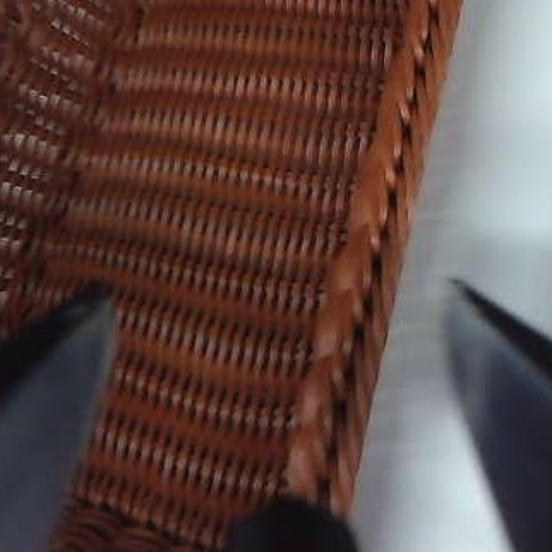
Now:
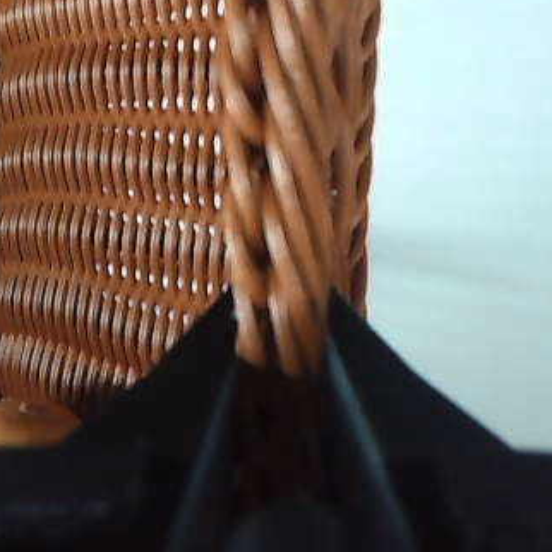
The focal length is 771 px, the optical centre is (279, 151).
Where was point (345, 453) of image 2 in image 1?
on the gripper
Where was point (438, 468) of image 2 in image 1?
on the gripper
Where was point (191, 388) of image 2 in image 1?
on the gripper
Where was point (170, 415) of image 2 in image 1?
on the gripper
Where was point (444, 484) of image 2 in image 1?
on the gripper
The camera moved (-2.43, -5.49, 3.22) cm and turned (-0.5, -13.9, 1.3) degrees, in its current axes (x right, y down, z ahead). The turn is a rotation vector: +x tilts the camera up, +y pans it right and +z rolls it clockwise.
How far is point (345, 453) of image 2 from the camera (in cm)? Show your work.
In image 1: it moves with the camera, so can't triangulate
Depth ≈ 9.8 cm
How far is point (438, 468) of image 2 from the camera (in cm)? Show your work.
In image 1: it moves with the camera, so can't triangulate
Depth ≈ 6.8 cm
